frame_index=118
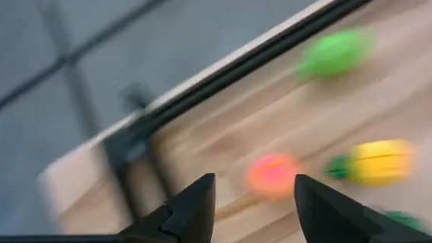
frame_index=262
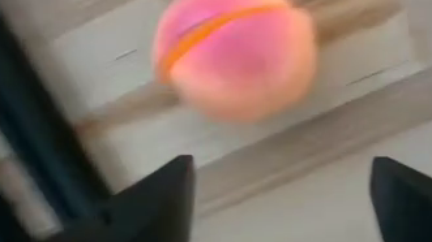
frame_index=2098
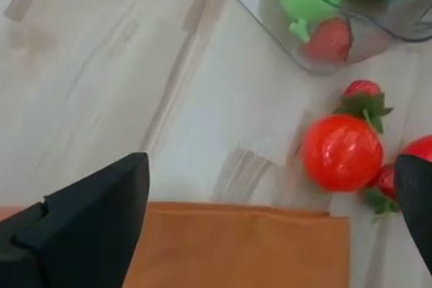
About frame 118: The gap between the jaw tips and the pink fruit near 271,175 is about 18.7 cm.
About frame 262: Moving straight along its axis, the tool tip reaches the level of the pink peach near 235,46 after 3.5 cm.
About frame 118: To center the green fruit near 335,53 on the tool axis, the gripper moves 10.2 cm to the right and 5.2 cm up.
